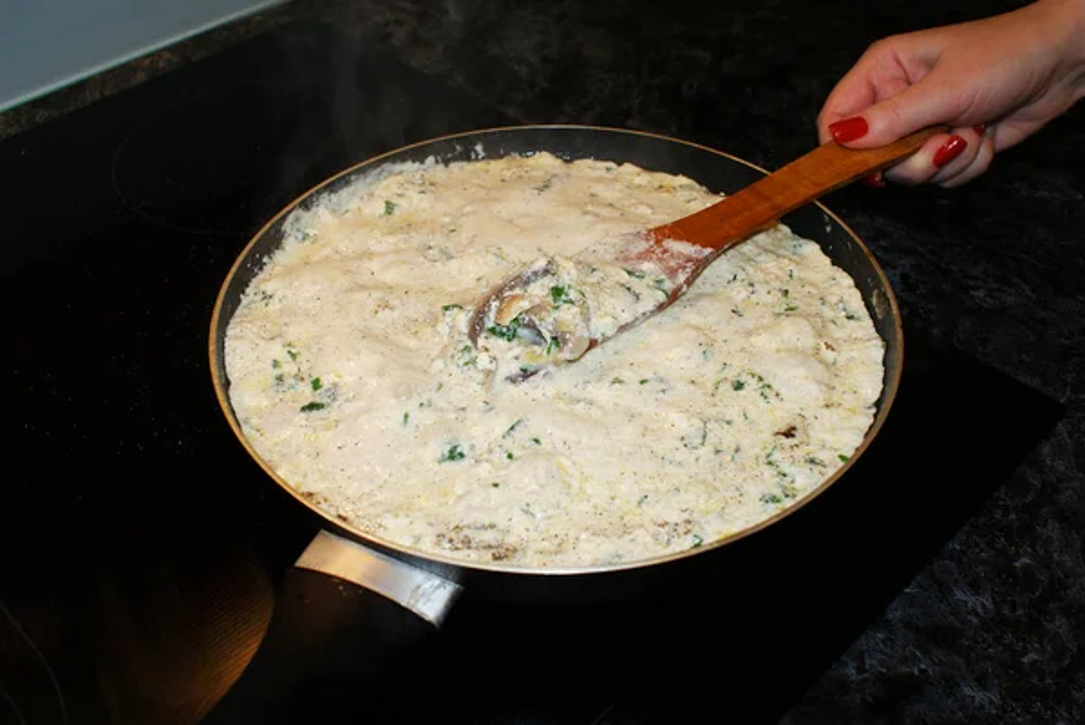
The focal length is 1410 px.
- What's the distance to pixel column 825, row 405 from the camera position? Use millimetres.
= 555
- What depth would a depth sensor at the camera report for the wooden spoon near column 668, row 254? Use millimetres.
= 576
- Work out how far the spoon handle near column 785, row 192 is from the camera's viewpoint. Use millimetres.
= 593
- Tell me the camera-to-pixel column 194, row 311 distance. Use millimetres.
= 658
